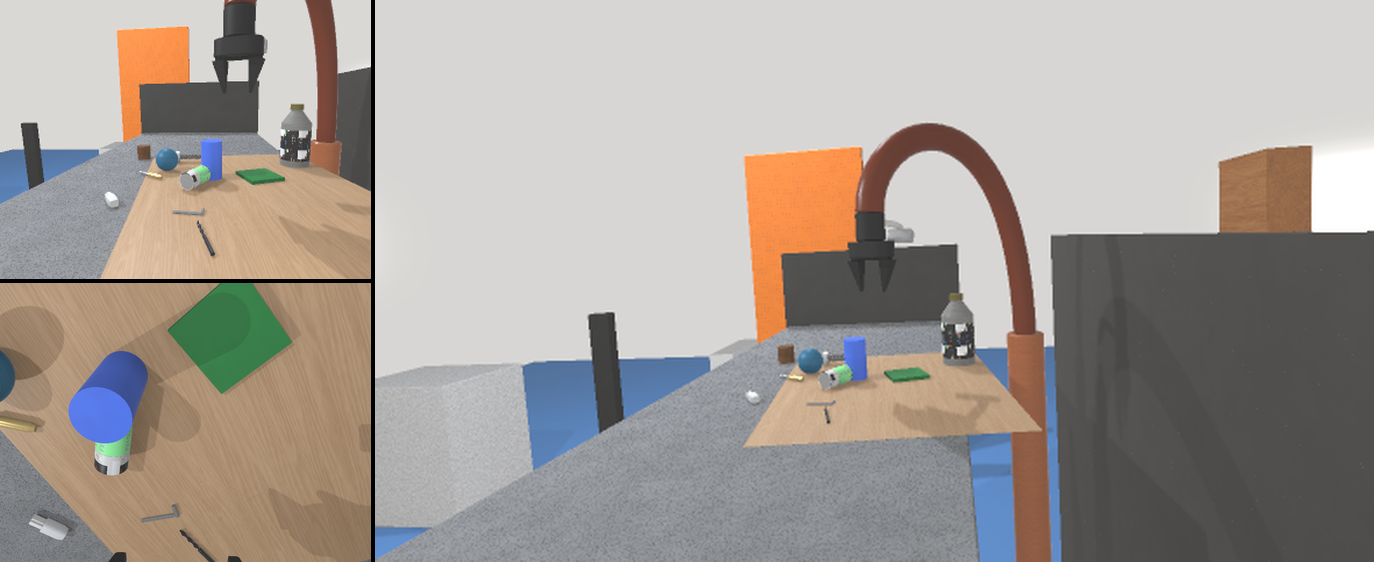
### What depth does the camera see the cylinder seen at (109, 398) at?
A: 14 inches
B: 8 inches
B: 8 inches

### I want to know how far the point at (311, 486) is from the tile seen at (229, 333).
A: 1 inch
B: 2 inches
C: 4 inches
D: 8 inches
D: 8 inches

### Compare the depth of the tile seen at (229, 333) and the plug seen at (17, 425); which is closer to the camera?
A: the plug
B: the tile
B: the tile

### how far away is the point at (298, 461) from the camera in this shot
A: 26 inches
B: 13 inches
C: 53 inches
B: 13 inches

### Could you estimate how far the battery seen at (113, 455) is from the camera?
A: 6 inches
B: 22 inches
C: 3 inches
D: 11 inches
D: 11 inches

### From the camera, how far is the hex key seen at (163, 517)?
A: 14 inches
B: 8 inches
A: 14 inches

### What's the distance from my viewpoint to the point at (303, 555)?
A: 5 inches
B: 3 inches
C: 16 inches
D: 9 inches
C: 16 inches

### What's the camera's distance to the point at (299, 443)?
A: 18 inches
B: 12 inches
B: 12 inches

